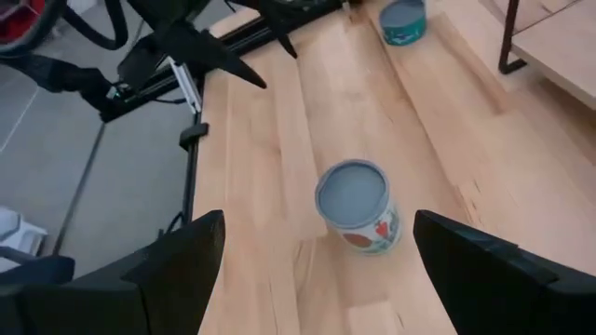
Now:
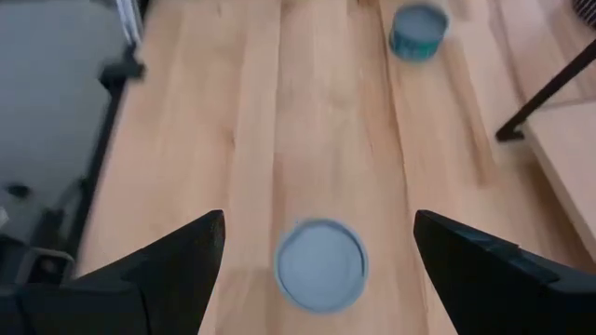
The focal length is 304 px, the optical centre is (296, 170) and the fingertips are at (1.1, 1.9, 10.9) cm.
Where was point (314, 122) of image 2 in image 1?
[338, 117]
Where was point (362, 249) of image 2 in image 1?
[384, 178]
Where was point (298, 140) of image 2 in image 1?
[329, 134]
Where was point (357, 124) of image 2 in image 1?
[373, 106]
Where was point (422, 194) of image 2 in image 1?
[443, 136]
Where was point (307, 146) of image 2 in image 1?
[337, 136]
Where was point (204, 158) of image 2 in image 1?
[260, 171]
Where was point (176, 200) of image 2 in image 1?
[245, 209]
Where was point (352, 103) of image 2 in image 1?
[366, 94]
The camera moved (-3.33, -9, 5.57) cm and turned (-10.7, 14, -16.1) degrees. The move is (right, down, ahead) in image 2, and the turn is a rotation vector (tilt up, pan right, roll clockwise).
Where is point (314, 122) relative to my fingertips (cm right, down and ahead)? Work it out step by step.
Same point in image 1: (338, 117)
Lens distortion: small
Corrected for the turn = (338, 117) rotated by (10.7, -14, 16.1) degrees = (286, 61)
Shift in y = 61 − 122 = -61 px
Pixels from centre = 61 − 170 = -109 px
Depth = (focal length × move down − pixels from centre × move ahead) / shift = (304 × (-9) − (-109) × 5.57) / (-61) = (-2736 − (-607.13)) / (-61) = -2128.87 / (-61) = 34.9 cm
Right of the camera = (x − centre x) × depth / focal length = (314 − 296) × 34.9 / 304 = 2.1 cm
Down from the camera = (y − centre y) × depth / focal length = (122 − 170) × 34.9 / 304 = -5.5 cm
Offset = (right, down, depth) − fingertips = (2.1, -5.5, 34.9) − (1.1, 1.9, 10.9) = (1.0, -7.4, 24.0) cm
Would closing now pinch that exact spot? no
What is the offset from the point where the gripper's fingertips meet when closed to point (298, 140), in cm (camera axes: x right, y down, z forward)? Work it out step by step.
Same point in image 1: (329, 134)
Lens distortion: small
Corrected for the turn = (329, 134) rotated by (10.7, -14, 16.1) degrees = (272, 75)
Shift in y = 75 − 140 = -65 px
Pixels from centre = 75 − 170 = -95 px
Depth = (focal length × move down − pixels from centre × move ahead) / shift = (304 × (-9) − (-95) × 5.57) / (-65) = (-2736 − (-529.15)) / (-65) = -2206.85 / (-65) = 34.0 cm
Right of the camera = (x − centre x) × depth / focal length = (298 − 296) × 34.0 / 304 = 0.2 cm
Down from the camera = (y − centre y) × depth / focal length = (140 − 170) × 34.0 / 304 = -3.4 cm
Offset = (right, down, depth) − fingertips = (0.2, -3.4, 34.0) − (1.1, 1.9, 10.9) = (-0.9, -5.3, 23.1) cm
Would closing now pinch that exact spot? no
